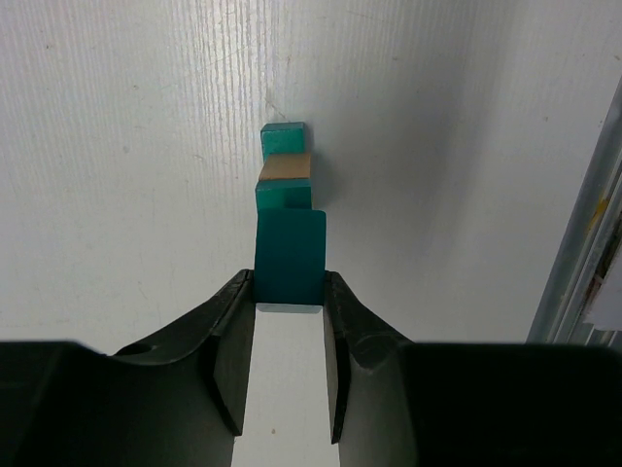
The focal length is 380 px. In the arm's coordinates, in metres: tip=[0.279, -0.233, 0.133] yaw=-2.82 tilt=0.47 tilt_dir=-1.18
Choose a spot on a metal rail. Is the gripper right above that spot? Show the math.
Metal rail: at (583, 243)
Going straight down, the gripper lands at: (290, 280)
Gap right in the image ≈ 0.202 m
Gap up in the image ≈ -0.040 m (measured in the arm's xy plane; from this camera angle, the point appears above the landing spot)
Image right, in the arm's axes = (cos(yaw), sin(yaw)) = (cos(-2.82), sin(-2.82)) = (-0.949, -0.316)
Image up, in the arm's axes = (-sin(yaw), cos(yaw)) = (0.316, -0.949)
Move = gap right × image right + gap up × image up = 0.202 × (-0.949, -0.316) + (-0.040) × (0.316, -0.949) = (-0.204, -0.026) m
New position = tip + move = (0.279, -0.233) + (-0.204, -0.026) = (0.075, -0.259) m
Distance to move = √((-0.204)² + (-0.026)²) = 0.206 m
Lined up (within 0.02 m)? 0.206 ≥ 0.02, so no
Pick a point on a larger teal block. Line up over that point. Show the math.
Larger teal block: at (290, 255)
Going straight down, the gripper lands at: (290, 280)
Gap right in the image ≈ 0.000 m
Gap up in the image ≈ 0.010 m
Image right, in the arm's axes = (cos(yaw), sin(yaw)) = (cos(-2.82), sin(-2.82)) = (-0.949, -0.316)
Image up, in the arm's axes = (-sin(yaw), cos(yaw)) = (0.316, -0.949)
Move = gap right × image right + gap up × image up = 0.000 × (-0.949, -0.316) + 0.010 × (0.316, -0.949) = (0.003, -0.009) m
New position = tip + move = (0.279, -0.233) + (0.003, -0.009) = (0.282, -0.242) m
Distance to move = √(0.003² + (-0.009)²) = 0.009 m
Already lined up (within 0.02 m)? 0.009 < 0.02, so yes
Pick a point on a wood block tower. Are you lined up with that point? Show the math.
Wood block tower: at (286, 180)
Going straight down, the gripper lands at: (290, 280)
Gap right in the image ≈ -0.005 m
Gap up in the image ≈ 0.027 m
Image right, in the arm's axes = (cos(yaw), sin(yaw)) = (cos(-2.82), sin(-2.82)) = (-0.949, -0.316)
Image up, in the arm's axes = (-sin(yaw), cos(yaw)) = (0.316, -0.949)
Move = gap right × image right + gap up × image up = -0.005 × (-0.949, -0.316) + 0.027 × (0.316, -0.949) = (0.013, -0.024) m
New position = tip + move = (0.279, -0.233) + (0.013, -0.024) = (0.292, -0.257) m
Distance to move = √(0.013² + (-0.024)²) = 0.027 m
Lined up (within 0.02 m)? 0.027 ≥ 0.02, so no
